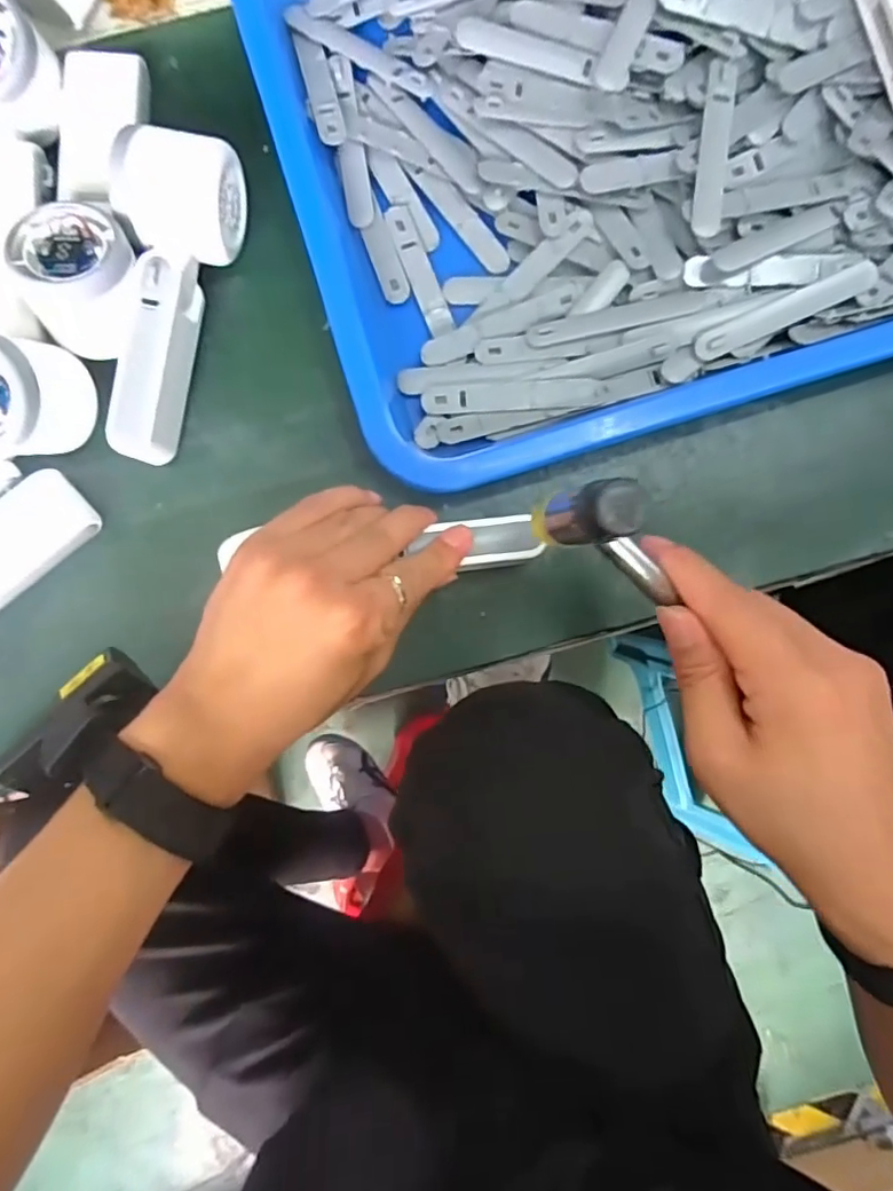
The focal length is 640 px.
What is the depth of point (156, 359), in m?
0.312
